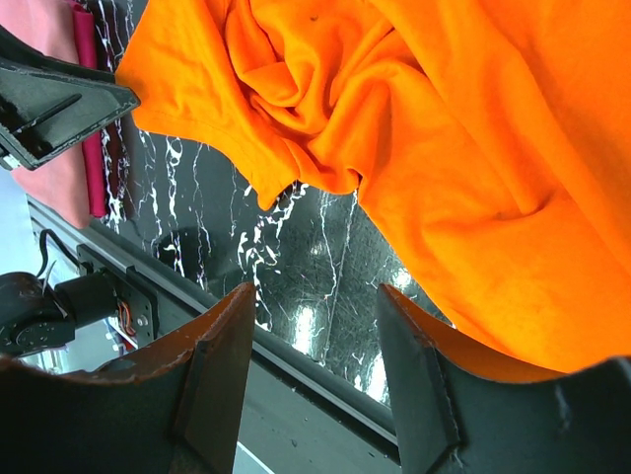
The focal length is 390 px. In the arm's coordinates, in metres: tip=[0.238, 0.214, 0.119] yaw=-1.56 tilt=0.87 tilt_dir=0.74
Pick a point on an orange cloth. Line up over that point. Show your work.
Orange cloth: pixel (474, 118)
Where the gripper would land: (426, 237)
Gap right in the picture ≈ 0.028 m
Gap up in the picture ≈ 0.066 m
Picture right, in the arm's axes = (cos(yaw), sin(yaw)) = (cos(-1.56), sin(-1.56)) = (0.011, -1.000)
Picture up, in the arm's axes = (-sin(yaw), cos(yaw)) = (1.000, 0.011)
Move = gap right × picture right + gap up × picture up = 0.028 × (0.011, -1.000) + 0.066 × (1.000, 0.011) = (0.066, -0.027) m
Target = tip + move = (0.238, 0.214) + (0.066, -0.027) = (0.304, 0.187) m
Length of the move = √(0.066² + (-0.027)²) = 0.071 m
Lined up to begin with (within 0.02 m)? 0.071 ≥ 0.02, so no
